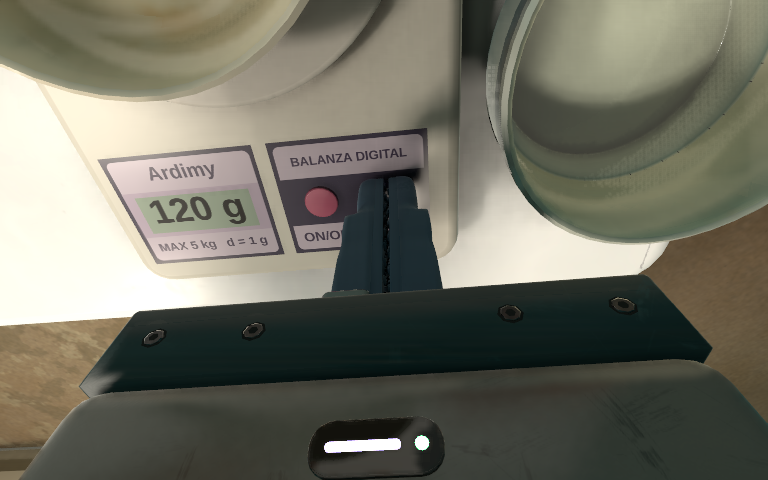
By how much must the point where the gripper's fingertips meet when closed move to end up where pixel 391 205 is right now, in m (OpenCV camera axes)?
(0.001, 0.006, -0.026)

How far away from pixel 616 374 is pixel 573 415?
0.036ft

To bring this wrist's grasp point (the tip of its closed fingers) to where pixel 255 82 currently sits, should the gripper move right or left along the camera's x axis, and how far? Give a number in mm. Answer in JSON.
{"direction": "left", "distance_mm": 46}

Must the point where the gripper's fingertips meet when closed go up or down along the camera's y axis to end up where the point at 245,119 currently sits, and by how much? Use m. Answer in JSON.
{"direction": "up", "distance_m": 0.029}

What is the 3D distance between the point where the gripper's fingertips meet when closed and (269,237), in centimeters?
6.1

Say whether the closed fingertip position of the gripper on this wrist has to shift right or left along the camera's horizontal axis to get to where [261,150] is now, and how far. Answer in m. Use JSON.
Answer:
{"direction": "left", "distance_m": 0.052}

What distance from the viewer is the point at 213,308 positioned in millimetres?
80

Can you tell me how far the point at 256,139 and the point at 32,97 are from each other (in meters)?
0.11

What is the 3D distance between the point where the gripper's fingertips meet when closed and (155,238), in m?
0.11

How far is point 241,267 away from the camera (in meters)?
0.19

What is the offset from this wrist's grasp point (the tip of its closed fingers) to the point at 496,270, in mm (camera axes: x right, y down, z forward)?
(66, 37, 58)

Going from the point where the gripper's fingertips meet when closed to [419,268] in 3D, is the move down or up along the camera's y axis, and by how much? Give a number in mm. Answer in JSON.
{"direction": "down", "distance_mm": 27}

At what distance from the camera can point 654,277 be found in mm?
1328

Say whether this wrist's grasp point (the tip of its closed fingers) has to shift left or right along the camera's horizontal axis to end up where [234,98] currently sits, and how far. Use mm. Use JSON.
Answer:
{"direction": "left", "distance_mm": 54}

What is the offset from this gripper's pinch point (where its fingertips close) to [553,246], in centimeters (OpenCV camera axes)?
(9.5, 2.2, 4.8)

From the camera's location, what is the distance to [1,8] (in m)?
0.09

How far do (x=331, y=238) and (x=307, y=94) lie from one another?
0.07m

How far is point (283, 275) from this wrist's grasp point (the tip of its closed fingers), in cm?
9.7

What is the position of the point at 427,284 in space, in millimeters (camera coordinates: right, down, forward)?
(12, 12, 98)

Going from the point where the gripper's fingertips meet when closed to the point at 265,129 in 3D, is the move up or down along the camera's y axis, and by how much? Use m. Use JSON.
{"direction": "up", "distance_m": 0.026}
